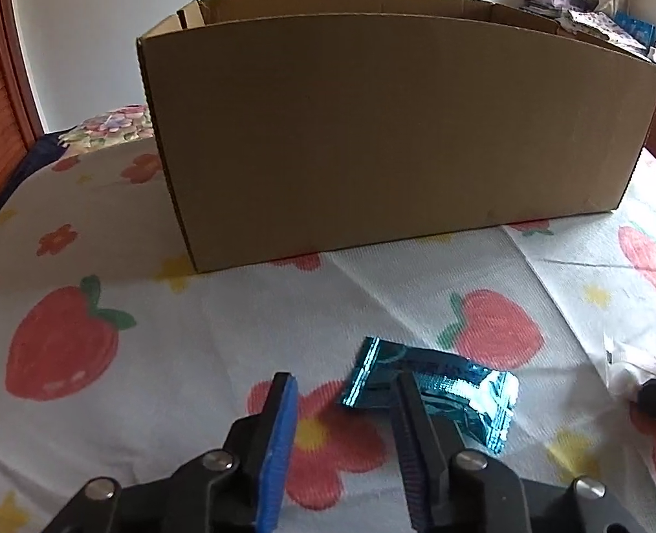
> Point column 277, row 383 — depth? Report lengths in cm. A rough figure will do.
Approximately 11cm.
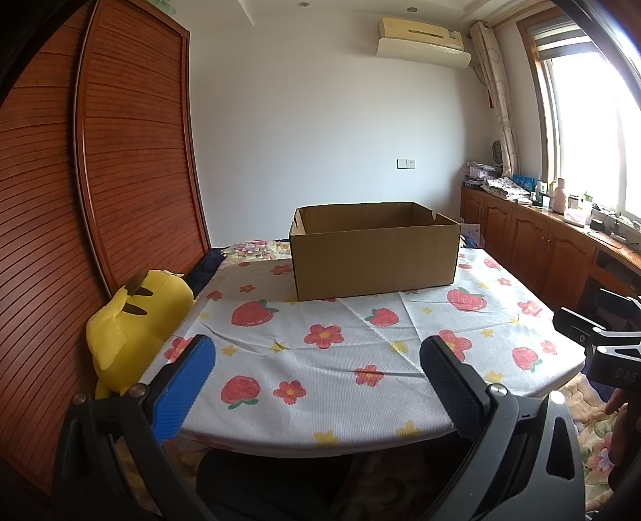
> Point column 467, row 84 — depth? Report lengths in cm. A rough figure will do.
Approximately 153cm.
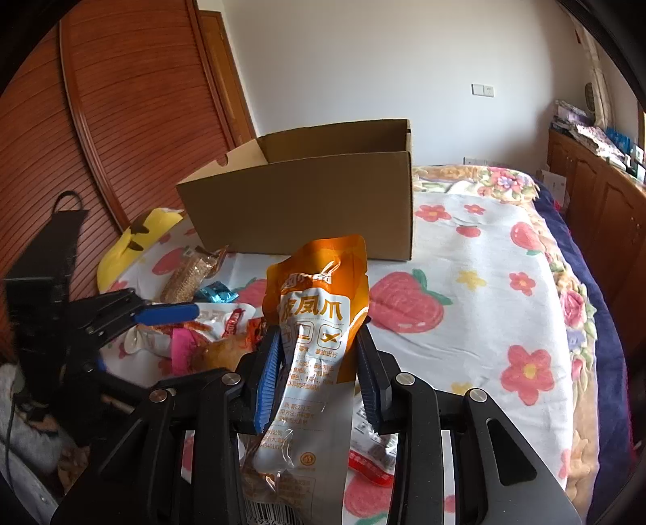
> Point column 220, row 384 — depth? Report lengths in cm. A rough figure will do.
Approximately 7cm.
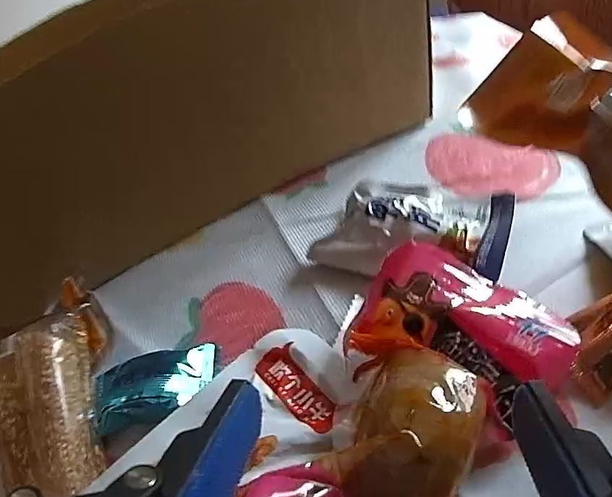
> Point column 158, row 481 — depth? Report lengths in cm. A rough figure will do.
Approximately 7cm.
